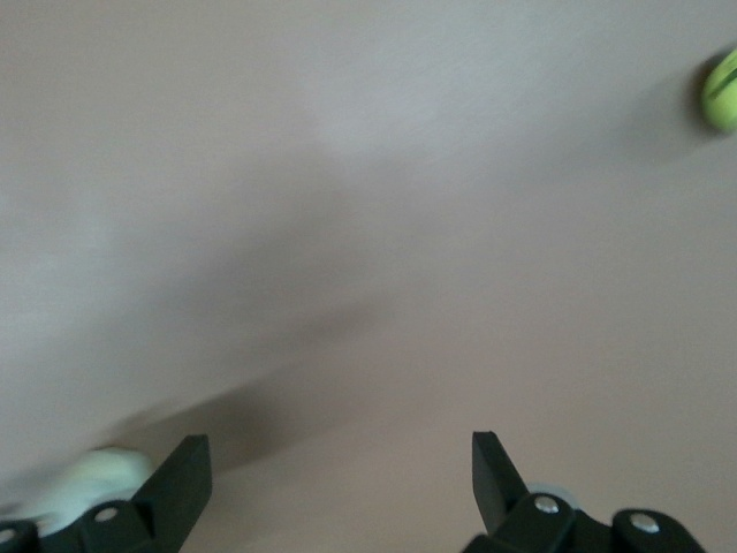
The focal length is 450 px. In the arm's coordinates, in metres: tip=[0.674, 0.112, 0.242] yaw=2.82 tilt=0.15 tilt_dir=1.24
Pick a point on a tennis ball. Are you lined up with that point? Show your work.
Tennis ball: at (717, 115)
Where the gripper would land: (356, 272)
Offset right in the picture ≈ 0.287 m
Offset up in the picture ≈ 0.130 m
Picture right, in the arm's axes = (cos(yaw), sin(yaw)) = (cos(2.82), sin(2.82)) = (-0.949, 0.316)
Picture up, in the arm's axes = (-sin(yaw), cos(yaw)) = (-0.316, -0.949)
Move = offset right × picture right + offset up × picture up = 0.287 × (-0.949, 0.316) + 0.130 × (-0.316, -0.949) = (-0.313, -0.033) m
Goal = tip + move = (0.674, 0.112) + (-0.313, -0.033) = (0.361, 0.079) m
Distance to move = √((-0.313)² + (-0.033)²) = 0.315 m
Lined up (within 0.02 m)? 0.315 ≥ 0.02, so no
